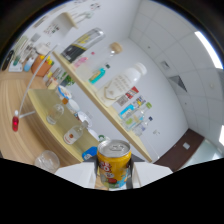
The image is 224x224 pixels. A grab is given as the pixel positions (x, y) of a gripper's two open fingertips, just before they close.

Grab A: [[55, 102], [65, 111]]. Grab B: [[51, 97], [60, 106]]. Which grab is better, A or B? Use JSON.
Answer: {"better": "A", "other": "finger_hits_object"}

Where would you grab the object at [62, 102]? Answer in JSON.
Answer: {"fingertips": [[55, 99], [63, 114]]}

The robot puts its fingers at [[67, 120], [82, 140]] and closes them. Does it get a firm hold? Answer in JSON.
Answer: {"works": false, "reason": "misses"}

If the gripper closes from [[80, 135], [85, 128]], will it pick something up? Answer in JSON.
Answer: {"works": true}

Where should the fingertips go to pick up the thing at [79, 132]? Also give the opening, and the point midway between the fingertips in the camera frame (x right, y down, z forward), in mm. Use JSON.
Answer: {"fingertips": [[73, 120], [86, 136]], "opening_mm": 62, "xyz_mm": [-92, 47, 237]}

